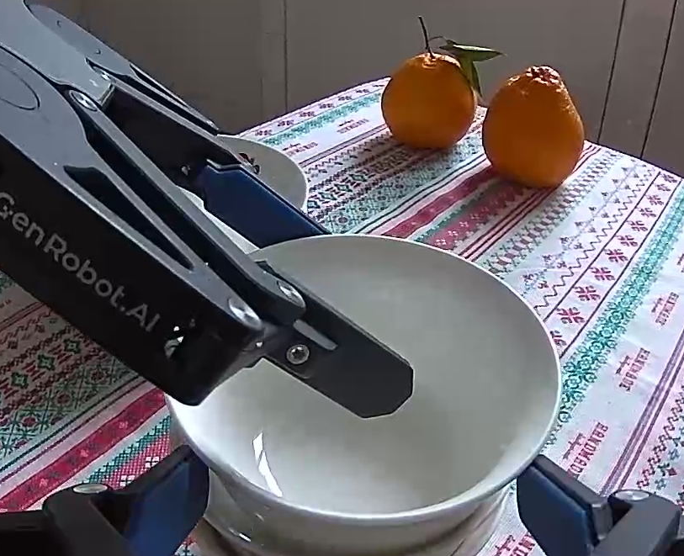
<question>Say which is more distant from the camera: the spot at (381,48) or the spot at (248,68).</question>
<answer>the spot at (248,68)</answer>
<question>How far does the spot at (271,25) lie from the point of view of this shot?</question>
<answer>approximately 1.40 m</answer>
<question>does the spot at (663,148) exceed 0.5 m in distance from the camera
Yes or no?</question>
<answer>yes</answer>
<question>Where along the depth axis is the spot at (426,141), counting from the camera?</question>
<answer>approximately 0.52 m</answer>
